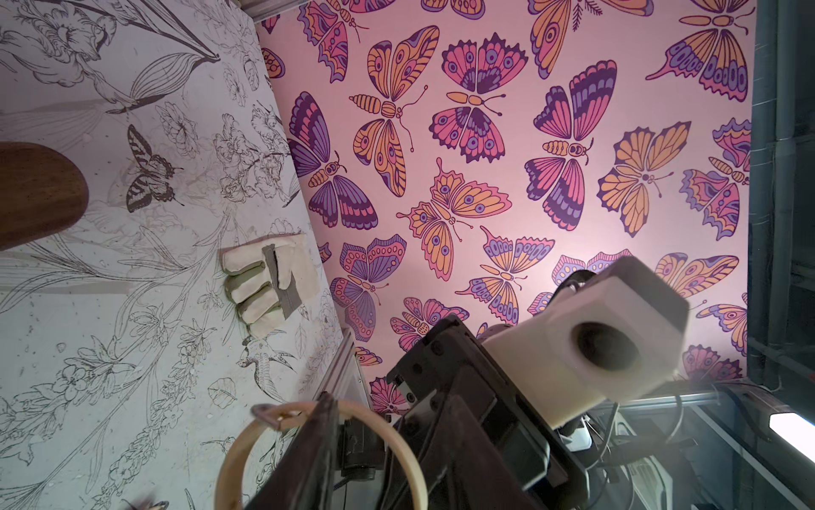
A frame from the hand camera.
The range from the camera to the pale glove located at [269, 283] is 47 centimeters.
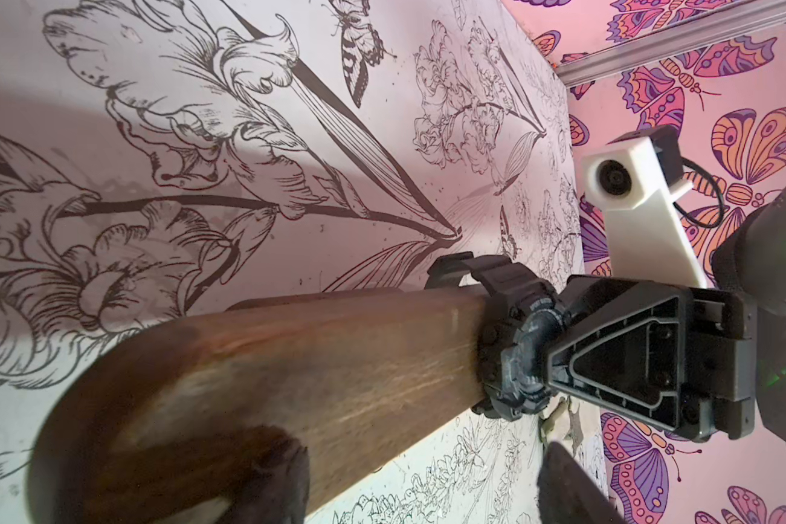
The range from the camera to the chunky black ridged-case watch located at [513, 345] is 17 centimeters.
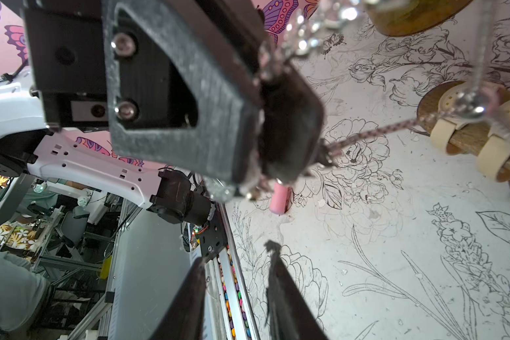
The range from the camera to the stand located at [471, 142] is 18 centimeters.
